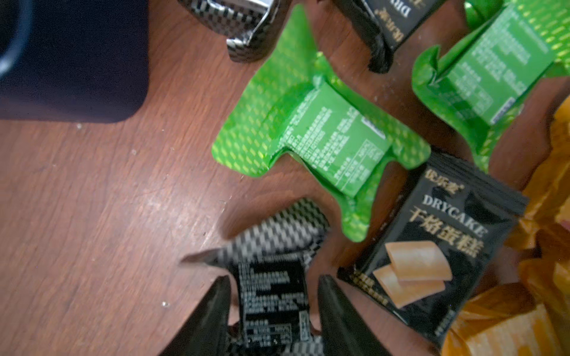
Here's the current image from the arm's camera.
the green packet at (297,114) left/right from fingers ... Right: 8 mm
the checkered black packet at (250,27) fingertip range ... 114 mm
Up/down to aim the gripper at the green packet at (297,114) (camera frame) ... Up
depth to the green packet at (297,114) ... 87 mm
